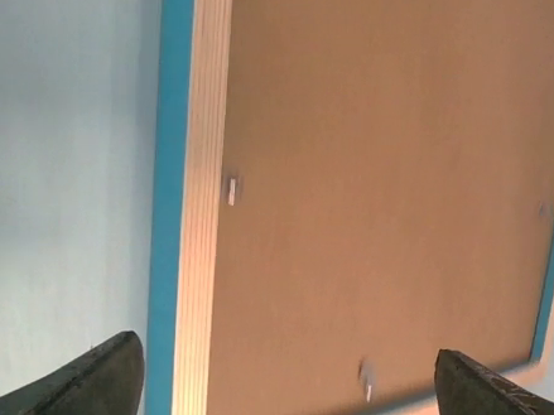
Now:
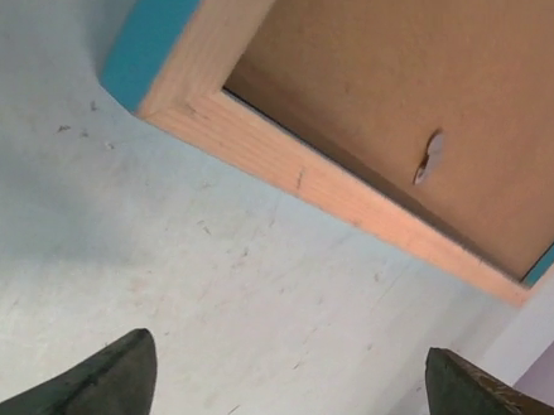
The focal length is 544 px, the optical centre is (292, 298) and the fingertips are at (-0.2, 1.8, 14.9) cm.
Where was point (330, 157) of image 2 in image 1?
out of view
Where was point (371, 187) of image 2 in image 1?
out of view
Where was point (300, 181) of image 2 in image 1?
out of view
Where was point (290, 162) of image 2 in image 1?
out of view
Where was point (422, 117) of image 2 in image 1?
[344, 366]
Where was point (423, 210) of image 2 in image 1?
[389, 401]
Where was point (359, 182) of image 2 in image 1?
out of view
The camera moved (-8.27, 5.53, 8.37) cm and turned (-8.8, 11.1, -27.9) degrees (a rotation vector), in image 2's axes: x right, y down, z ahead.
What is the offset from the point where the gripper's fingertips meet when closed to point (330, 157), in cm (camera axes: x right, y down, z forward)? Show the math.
Match in image 1: out of view, so can't triangulate
Estimated depth ≈ 17.7 cm
Right of the camera = (x − centre x) × depth ÷ focal length = (330 − 292) × 17.7 ÷ 544 = 1.2 cm
Down from the camera = (y − centre y) × depth ÷ focal length = (157 − 298) × 17.7 ÷ 544 = -4.6 cm
Offset = (right, down, depth) − fingertips = (1.2, -4.6, 17.7) − (-0.2, 1.8, 14.9) = (1.4, -6.4, 2.8) cm
If I closed now, would that point be between the fingertips? no
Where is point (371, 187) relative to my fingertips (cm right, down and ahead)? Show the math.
Match in image 1: out of view, so can't triangulate
Estimated depth ≈ 19.6 cm
Right of the camera = (x − centre x) × depth ÷ focal length = (371 − 292) × 19.6 ÷ 544 = 2.8 cm
Down from the camera = (y − centre y) × depth ÷ focal length = (187 − 298) × 19.6 ÷ 544 = -4.0 cm
Offset = (right, down, depth) − fingertips = (2.8, -4.0, 19.6) − (-0.2, 1.8, 14.9) = (3.0, -5.8, 4.7) cm
If I closed now, would that point be between the fingertips? no
